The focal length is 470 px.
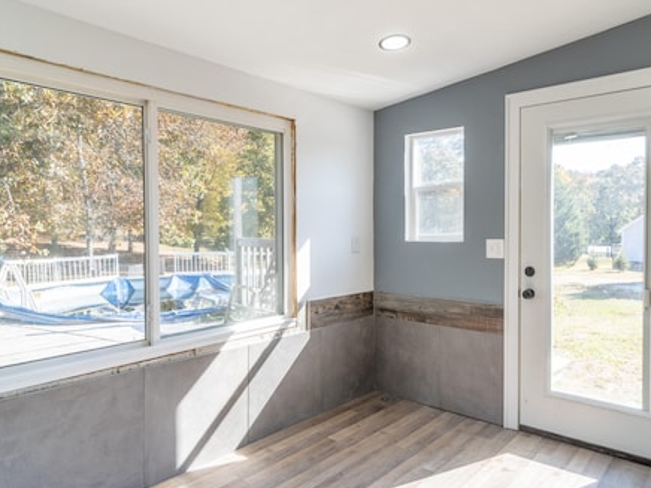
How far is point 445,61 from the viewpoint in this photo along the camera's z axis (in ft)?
9.40

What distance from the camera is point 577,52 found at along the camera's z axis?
104 inches

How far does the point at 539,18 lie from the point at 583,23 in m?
0.29

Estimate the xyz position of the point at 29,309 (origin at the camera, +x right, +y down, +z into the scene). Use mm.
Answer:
(-1323, 299, 2302)

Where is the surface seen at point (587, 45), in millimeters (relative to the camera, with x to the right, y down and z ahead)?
(1544, -1171, 2610)

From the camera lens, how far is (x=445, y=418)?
3194mm

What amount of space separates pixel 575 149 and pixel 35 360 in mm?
3024

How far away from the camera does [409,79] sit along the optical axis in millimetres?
3132

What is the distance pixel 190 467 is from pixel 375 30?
2.58m

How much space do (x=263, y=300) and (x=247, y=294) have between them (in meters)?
0.15

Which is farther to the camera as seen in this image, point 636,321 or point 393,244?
point 393,244

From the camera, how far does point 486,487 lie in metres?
2.32

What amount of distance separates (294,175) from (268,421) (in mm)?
1628

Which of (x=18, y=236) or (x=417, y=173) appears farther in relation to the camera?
(x=417, y=173)

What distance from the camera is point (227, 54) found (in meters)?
2.70

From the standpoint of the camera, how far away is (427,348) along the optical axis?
3.42 meters

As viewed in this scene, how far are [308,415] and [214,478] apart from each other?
858mm

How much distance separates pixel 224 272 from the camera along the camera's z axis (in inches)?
115

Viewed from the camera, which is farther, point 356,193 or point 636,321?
point 356,193

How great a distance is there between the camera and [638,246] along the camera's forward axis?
2.42m

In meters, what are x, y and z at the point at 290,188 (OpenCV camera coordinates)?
(-0.22, -0.37, 3.23)
